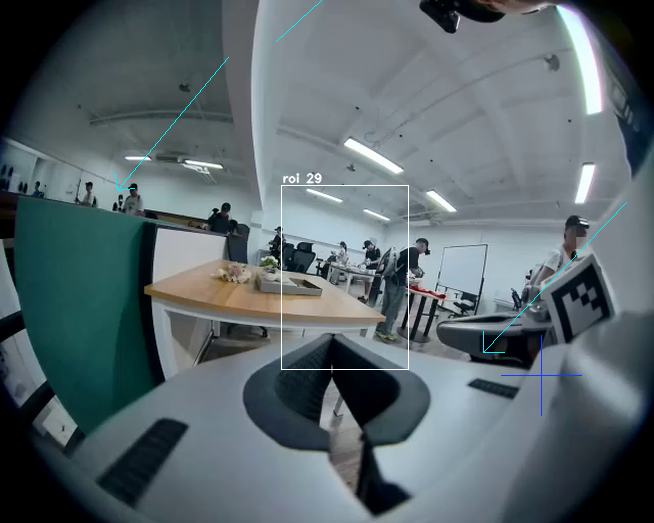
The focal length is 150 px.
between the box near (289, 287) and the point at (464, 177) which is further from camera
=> The point at (464, 177).
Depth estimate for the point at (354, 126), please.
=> 2.41 m.
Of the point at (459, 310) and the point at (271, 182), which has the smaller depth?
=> The point at (459, 310).
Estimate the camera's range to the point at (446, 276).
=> 2.94 m.
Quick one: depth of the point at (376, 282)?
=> 2.06 m.
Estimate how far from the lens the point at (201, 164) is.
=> 3.13 m.
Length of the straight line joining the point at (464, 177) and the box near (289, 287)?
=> 4.80 m.
